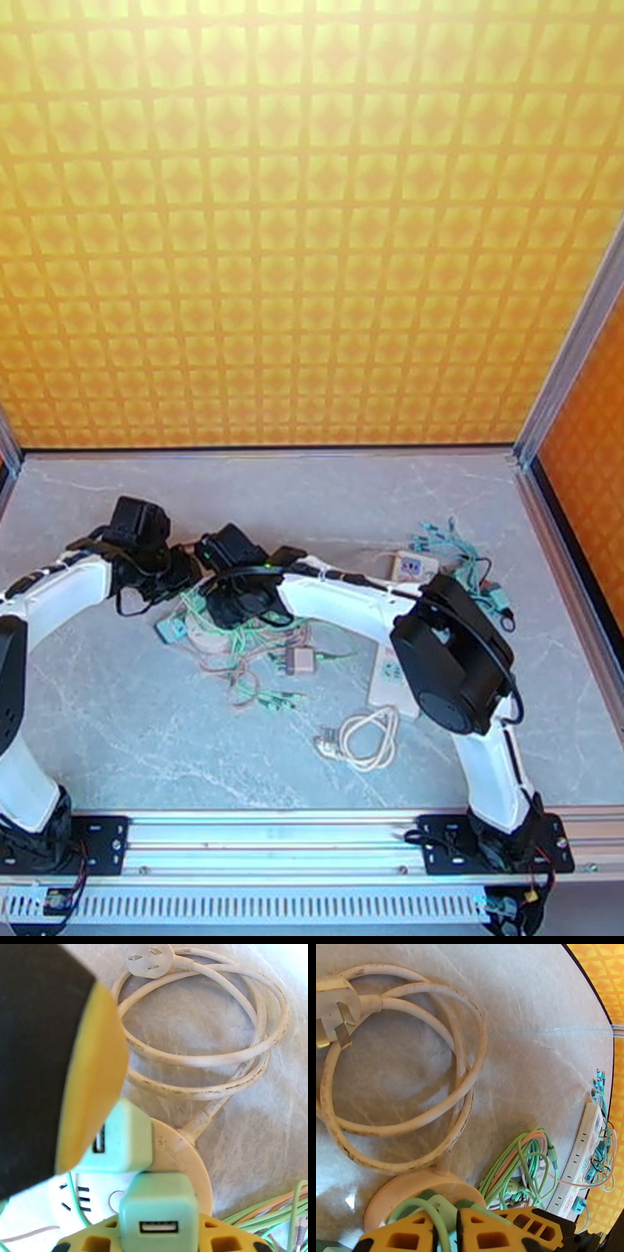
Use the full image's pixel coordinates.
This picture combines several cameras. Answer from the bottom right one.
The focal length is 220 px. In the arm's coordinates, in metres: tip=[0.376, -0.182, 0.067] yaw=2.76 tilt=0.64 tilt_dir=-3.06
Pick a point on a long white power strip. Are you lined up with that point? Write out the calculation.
Long white power strip: at (583, 1157)
Going straight down, the gripper lands at: (403, 1168)
Gap right in the picture ~ 0.330 m
Gap up in the picture ~ -0.089 m, after correcting for the viewing angle (in raw pixels, the point is above the landing spot)
Picture right, in the arm's axes = (cos(yaw), sin(yaw)) = (cos(2.76), sin(2.76)) = (-0.928, 0.372)
Picture up, in the arm's axes = (-sin(yaw), cos(yaw)) = (-0.372, -0.928)
Move = gap right * picture right + gap up * picture up = 0.330 * (-0.928, 0.372) + (-0.089) * (-0.372, -0.928) = (-0.273, 0.205) m
Goal = tip + move = (0.376, -0.182) + (-0.273, 0.205) = (0.103, 0.023) m
Length of the move = sqrt((-0.273)**2 + 0.205**2) = 0.341 m
Lined up (within 0.02 m)? 0.341 >= 0.02, so no
